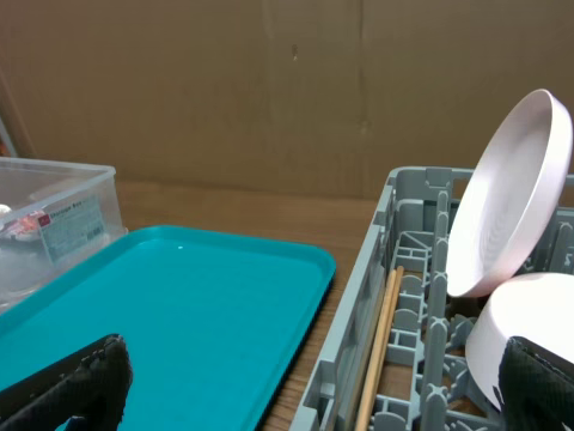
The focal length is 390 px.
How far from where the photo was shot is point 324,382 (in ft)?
0.67

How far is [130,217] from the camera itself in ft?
2.12

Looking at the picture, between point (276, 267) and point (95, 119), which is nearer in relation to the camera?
point (276, 267)

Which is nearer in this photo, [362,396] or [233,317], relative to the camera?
[362,396]

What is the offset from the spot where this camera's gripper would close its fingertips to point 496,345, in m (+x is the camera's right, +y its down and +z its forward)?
(0.119, 0.043, 0.128)

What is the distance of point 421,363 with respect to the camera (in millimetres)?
306

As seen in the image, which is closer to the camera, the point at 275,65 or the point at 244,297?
the point at 244,297

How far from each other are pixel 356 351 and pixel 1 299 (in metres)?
0.40

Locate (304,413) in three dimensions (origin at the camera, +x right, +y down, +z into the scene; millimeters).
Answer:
(8, 89, 174)

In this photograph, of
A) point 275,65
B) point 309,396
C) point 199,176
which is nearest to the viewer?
point 309,396

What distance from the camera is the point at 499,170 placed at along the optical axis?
369 mm

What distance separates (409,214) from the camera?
1.522 ft

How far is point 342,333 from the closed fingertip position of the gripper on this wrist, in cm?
13.3

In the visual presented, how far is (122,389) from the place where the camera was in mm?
95

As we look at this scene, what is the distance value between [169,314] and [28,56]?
2.250 feet

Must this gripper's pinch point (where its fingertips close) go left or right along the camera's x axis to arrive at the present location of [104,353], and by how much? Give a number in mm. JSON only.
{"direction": "left", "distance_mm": 46}

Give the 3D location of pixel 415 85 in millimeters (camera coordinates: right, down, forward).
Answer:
(179, -180, 526)

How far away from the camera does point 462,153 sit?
21.23 inches

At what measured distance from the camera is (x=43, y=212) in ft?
1.43

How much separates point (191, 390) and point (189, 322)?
8.6cm

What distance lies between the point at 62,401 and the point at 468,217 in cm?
38.6

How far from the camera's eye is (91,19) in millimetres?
689

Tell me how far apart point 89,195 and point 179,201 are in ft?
0.69

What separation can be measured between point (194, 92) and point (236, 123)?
0.295 ft

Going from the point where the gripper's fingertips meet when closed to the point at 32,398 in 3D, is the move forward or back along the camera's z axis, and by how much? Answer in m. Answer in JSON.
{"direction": "back", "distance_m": 0.028}

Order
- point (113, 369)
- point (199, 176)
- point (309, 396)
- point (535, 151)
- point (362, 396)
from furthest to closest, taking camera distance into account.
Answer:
point (199, 176) → point (535, 151) → point (362, 396) → point (309, 396) → point (113, 369)

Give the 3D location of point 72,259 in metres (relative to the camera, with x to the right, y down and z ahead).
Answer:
(-0.257, 0.052, 0.483)
